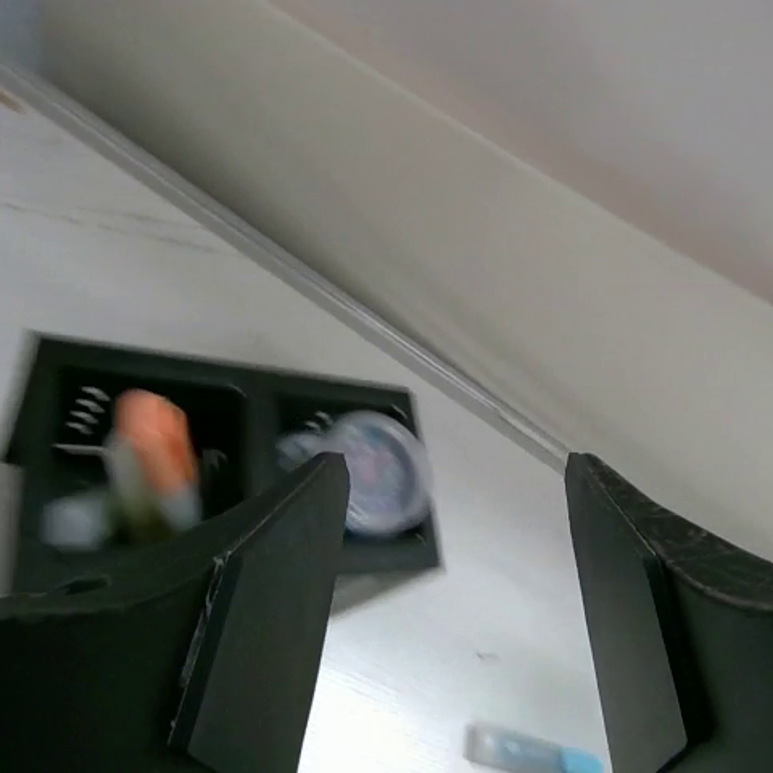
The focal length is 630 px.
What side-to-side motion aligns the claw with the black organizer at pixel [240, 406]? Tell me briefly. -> Should be 0.107 m to the left.
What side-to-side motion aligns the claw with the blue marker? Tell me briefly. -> Should be 0.017 m to the right.
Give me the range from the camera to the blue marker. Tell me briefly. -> Approximately 0.434 m.
